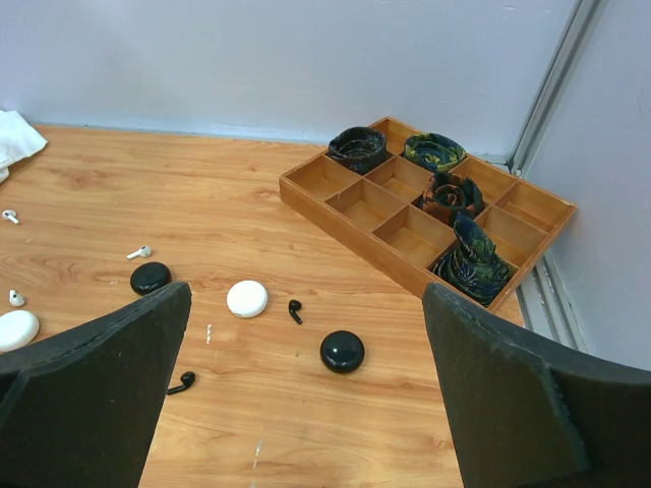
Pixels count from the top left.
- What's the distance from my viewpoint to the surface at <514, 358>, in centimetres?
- around 8 centimetres
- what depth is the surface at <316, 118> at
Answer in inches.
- around 29 inches
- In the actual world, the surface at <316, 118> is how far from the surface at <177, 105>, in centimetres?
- around 27 centimetres
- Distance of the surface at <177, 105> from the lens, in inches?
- around 29 inches
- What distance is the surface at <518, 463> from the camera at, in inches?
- around 3 inches
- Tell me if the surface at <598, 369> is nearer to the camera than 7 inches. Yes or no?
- yes
